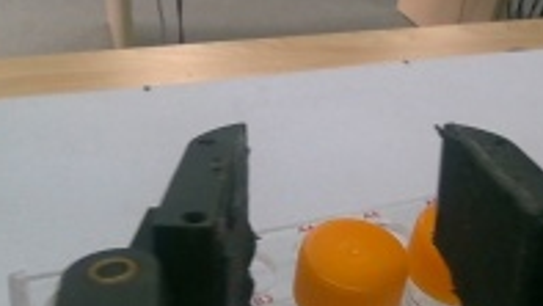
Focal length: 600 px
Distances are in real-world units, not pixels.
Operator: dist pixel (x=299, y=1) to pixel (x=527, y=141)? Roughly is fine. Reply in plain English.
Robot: distance from pixel (x=299, y=1) to pixel (x=527, y=141) is roughly 212 cm
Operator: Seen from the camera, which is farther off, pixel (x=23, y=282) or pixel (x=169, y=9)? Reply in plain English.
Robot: When pixel (x=23, y=282) and pixel (x=169, y=9) are compared by camera distance, the farther is pixel (x=169, y=9).
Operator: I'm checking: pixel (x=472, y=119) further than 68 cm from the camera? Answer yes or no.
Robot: no
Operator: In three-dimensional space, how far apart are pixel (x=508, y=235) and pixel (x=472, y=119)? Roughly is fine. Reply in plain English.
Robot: From pixel (x=508, y=235) to pixel (x=472, y=119) it is 34 cm.
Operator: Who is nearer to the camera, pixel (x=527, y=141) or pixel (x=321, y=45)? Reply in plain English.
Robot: Pixel (x=527, y=141) and pixel (x=321, y=45) differ in depth, and the closer of them is pixel (x=527, y=141).
